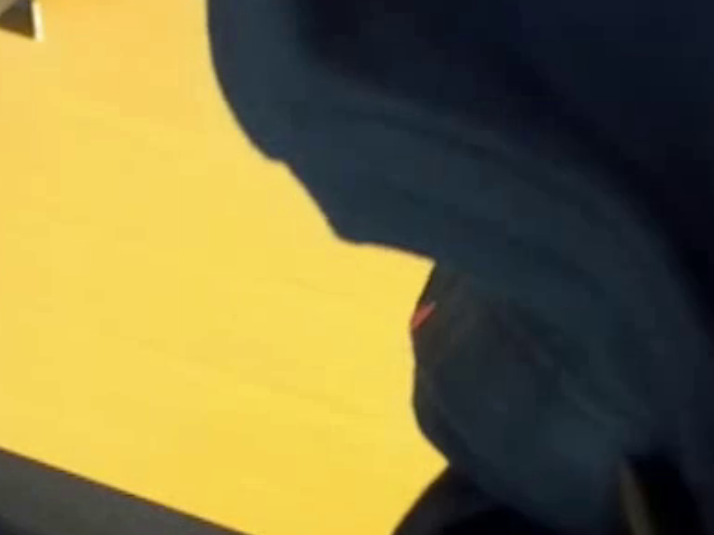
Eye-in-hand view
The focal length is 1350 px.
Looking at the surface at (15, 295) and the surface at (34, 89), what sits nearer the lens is the surface at (34, 89).
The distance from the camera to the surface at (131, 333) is 1058 millimetres.
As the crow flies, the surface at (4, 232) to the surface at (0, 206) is 24 millimetres.
